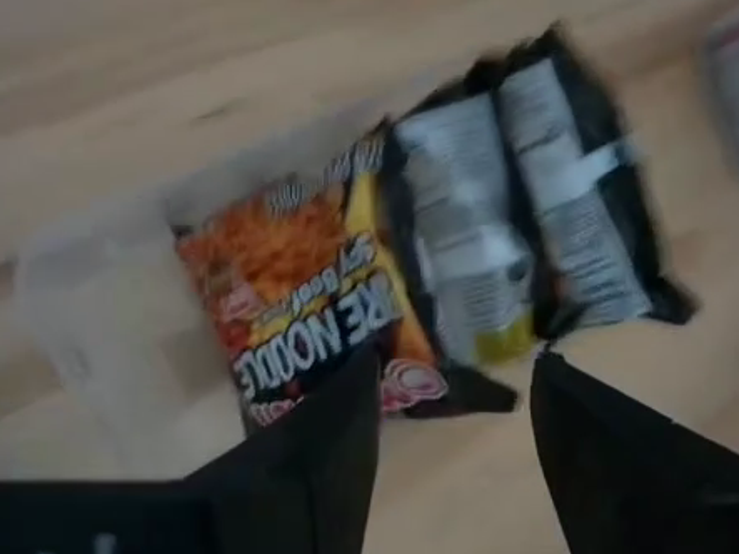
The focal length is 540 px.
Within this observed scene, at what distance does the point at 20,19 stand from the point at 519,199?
0.770 ft

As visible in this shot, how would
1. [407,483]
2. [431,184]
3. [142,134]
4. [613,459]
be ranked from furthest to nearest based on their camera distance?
1. [407,483]
2. [142,134]
3. [431,184]
4. [613,459]

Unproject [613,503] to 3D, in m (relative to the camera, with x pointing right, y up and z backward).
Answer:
(0.033, -0.031, -0.069)

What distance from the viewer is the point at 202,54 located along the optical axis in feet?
0.91

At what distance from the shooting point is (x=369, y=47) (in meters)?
0.30

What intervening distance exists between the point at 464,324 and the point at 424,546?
0.582ft

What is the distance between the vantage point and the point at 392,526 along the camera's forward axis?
11.68 inches

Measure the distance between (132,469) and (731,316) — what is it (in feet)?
1.30

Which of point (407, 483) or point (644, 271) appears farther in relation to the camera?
point (407, 483)

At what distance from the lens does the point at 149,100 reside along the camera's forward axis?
0.27 metres

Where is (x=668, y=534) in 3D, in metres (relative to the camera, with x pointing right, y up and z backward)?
(0.034, -0.029, -0.057)

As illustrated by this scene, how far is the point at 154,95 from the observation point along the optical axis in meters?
0.27

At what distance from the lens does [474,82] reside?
19.5 centimetres

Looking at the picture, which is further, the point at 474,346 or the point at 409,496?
the point at 409,496

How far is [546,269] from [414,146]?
0.07m

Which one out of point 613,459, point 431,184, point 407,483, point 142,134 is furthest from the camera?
point 407,483

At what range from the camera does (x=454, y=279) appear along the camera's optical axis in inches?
7.42

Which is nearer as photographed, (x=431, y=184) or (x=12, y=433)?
(x=431, y=184)

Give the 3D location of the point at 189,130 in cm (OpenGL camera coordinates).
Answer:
(-8.7, 7.1, -27.4)

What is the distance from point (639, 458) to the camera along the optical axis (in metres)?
0.06

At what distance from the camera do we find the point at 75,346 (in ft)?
0.84

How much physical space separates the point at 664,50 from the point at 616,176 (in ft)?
0.77

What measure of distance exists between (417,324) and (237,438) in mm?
134
